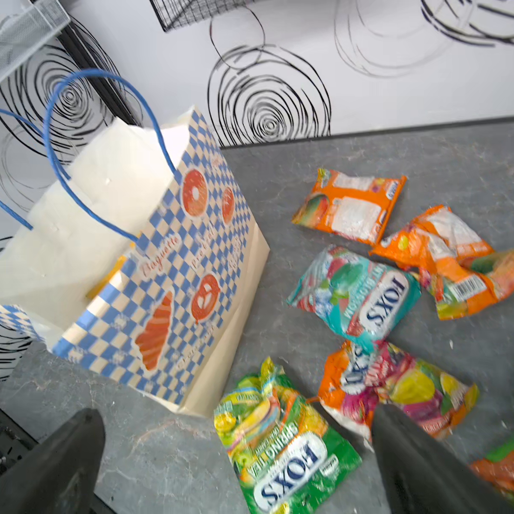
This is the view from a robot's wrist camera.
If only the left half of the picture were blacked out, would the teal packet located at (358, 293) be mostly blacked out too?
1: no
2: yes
1: no
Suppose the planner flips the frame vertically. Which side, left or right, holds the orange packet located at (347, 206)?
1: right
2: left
1: right
